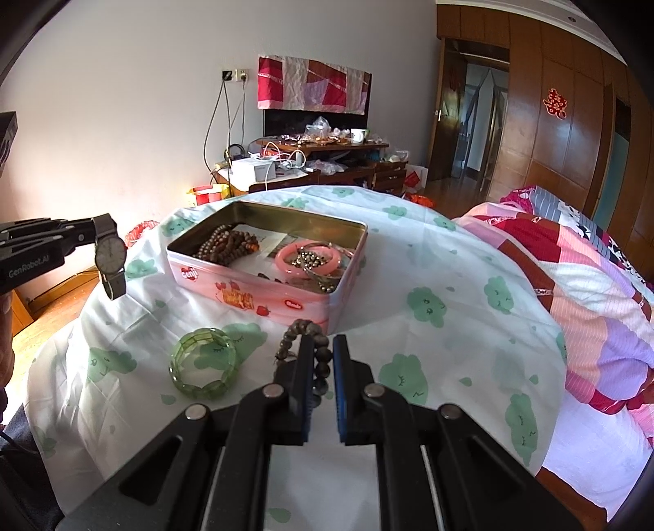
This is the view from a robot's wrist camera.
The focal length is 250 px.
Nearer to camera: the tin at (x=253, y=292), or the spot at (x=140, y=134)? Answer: The tin at (x=253, y=292)
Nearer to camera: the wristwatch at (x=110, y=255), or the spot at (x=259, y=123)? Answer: The wristwatch at (x=110, y=255)
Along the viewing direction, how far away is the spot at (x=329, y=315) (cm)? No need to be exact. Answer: 21 cm
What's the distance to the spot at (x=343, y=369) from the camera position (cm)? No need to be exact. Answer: 9 cm
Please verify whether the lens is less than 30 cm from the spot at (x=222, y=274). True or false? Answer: True
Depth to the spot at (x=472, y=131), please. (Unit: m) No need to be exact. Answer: 3.35 m
